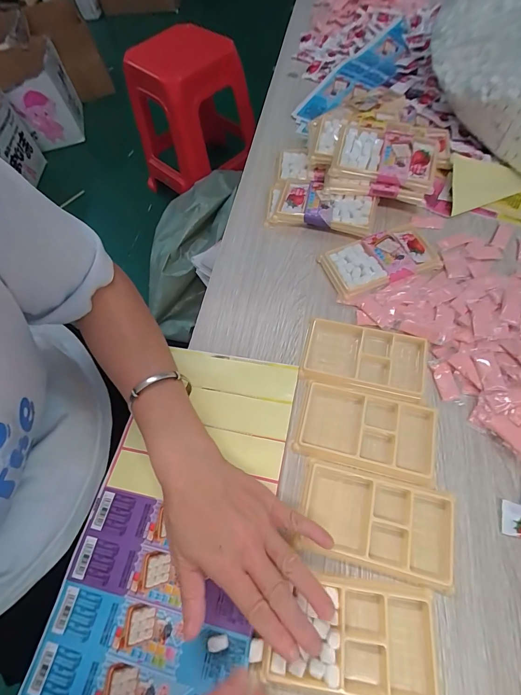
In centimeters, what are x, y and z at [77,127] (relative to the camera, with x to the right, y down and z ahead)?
(-99.2, -119.2, 186.7)

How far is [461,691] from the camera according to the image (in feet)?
0.855

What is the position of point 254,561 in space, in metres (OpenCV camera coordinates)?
(-0.004, 0.164, 0.263)

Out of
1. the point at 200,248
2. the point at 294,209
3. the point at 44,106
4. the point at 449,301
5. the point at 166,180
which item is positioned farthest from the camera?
the point at 44,106

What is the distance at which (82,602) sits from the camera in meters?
0.303

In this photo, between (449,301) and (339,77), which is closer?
(449,301)

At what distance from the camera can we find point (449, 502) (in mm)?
314

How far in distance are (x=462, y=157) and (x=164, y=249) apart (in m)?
0.874

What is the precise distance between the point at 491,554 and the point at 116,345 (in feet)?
1.236

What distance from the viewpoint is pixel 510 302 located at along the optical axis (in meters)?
0.396

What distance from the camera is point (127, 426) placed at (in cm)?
36.6

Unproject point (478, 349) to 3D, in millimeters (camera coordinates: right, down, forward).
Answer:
(239, 2, 378)

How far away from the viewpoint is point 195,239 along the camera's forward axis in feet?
3.785

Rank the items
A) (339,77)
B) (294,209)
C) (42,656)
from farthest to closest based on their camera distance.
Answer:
(339,77) > (294,209) > (42,656)

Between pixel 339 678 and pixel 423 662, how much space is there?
68 mm

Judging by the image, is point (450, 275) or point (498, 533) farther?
point (450, 275)

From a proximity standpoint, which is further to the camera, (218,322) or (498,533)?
(218,322)

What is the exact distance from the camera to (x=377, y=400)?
1.187 ft

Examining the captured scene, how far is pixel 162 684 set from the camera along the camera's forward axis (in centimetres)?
27.0

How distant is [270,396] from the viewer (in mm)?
374

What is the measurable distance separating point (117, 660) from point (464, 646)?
0.279m

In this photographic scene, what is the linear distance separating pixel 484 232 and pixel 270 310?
31.7cm

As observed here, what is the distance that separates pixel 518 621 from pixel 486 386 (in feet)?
0.655
